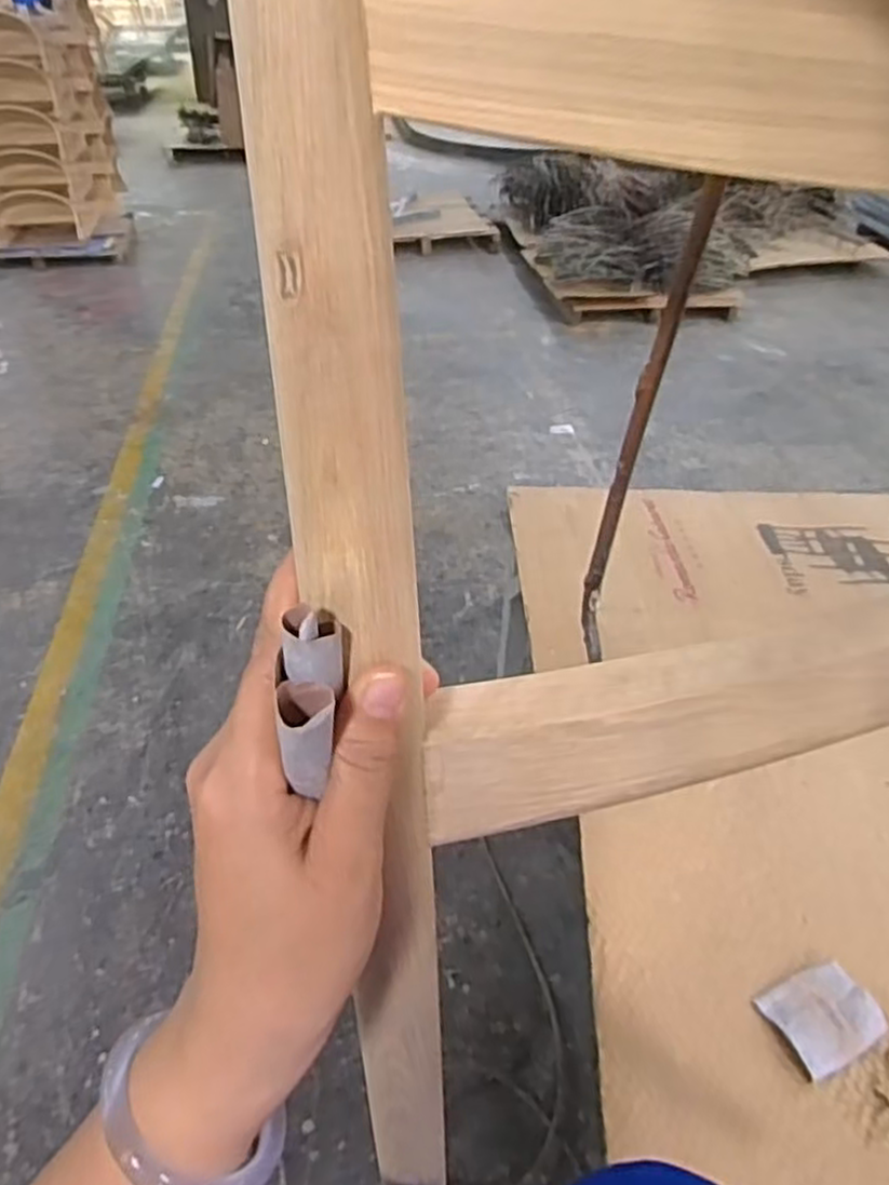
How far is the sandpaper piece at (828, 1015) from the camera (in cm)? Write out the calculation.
Opposite edges: (791, 975), (857, 1060)
Physical size ≈ 12.3 cm
Size in pixels = sqrt((857 - 791)^2 + (1060 - 975)^2) = 108 px
Focal length ≈ 790 px
Distance from the camera = focal length * physical size / size in pixels = 790 * 12.3 / 108 = 90.0 cm
